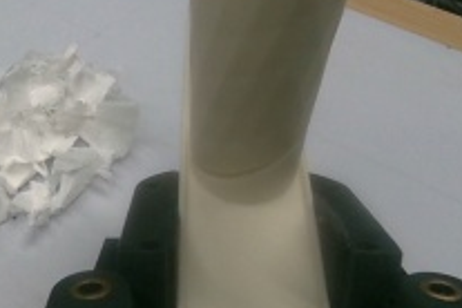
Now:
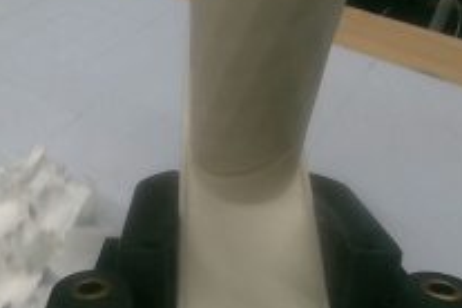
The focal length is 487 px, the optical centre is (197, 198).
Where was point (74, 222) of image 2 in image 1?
[103, 99]
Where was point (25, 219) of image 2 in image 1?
[63, 96]
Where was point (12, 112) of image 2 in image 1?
[40, 29]
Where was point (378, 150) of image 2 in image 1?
[343, 75]
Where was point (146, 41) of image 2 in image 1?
out of view
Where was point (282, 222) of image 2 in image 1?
moved
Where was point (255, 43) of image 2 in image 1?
moved
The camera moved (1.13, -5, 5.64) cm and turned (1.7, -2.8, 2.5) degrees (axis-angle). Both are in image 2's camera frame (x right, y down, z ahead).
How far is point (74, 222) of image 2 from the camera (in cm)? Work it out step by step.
Match in image 1: (103, 99)
Lens distortion: small
Corrected for the turn = (103, 99) rotated by (-1.7, 2.8, -2.5) degrees = (124, 118)
Shift in y = 118 − 222 = -104 px
Pixels from centre = 118 − 198 = -80 px
Depth = (focal length × move down − pixels from centre × move ahead) / shift = (487 × (-5) − (-80) × 5.64) / (-104) = (-2435 − (-451.2)) / (-104) = -1983.8 / (-104) = 19.1 cm
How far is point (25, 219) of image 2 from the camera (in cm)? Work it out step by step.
Match in image 1: (63, 96)
Lens distortion: small
Corrected for the turn = (63, 96) rotated by (-1.7, 2.8, -2.5) degrees = (85, 117)
Shift in y = 117 − 219 = -102 px
Pixels from centre = 117 − 198 = -81 px
Depth = (focal length × move down − pixels from centre × move ahead) / shift = (487 × (-5) − (-81) × 5.64) / (-102) = (-2435 − (-456.84)) / (-102) = -1978.16 / (-102) = 19.4 cm
